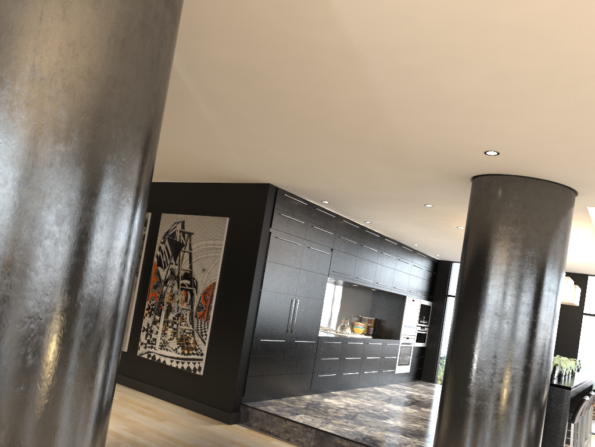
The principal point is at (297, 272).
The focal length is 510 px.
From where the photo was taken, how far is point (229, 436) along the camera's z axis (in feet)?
17.2

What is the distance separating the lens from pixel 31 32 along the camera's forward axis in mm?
985

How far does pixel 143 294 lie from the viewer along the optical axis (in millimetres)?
6759

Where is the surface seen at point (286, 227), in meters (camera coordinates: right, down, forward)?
(-0.13, -0.54, 6.14)

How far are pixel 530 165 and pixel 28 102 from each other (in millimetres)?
3559

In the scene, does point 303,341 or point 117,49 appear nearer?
point 117,49

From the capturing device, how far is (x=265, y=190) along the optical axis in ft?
19.2

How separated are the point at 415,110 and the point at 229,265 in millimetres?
3394

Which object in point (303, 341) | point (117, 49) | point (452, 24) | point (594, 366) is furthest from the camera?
point (594, 366)

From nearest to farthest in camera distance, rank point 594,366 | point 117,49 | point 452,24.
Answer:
point 117,49
point 452,24
point 594,366

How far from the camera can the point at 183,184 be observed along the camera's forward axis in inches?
260

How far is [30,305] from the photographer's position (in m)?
1.00

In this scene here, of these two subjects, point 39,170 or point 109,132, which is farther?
point 109,132

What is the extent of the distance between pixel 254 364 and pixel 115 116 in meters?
5.01

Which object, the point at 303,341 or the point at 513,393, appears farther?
the point at 303,341

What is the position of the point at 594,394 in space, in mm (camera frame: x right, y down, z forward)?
(3806, 1562, 6568)

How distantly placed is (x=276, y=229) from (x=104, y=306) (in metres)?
4.89

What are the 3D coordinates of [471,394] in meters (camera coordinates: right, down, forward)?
(1.36, 0.95, 4.00)

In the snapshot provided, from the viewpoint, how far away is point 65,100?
1017 mm

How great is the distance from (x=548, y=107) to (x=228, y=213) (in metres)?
4.00

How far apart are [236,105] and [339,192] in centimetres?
241

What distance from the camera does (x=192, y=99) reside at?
11.6 ft

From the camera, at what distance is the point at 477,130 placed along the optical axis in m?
3.24
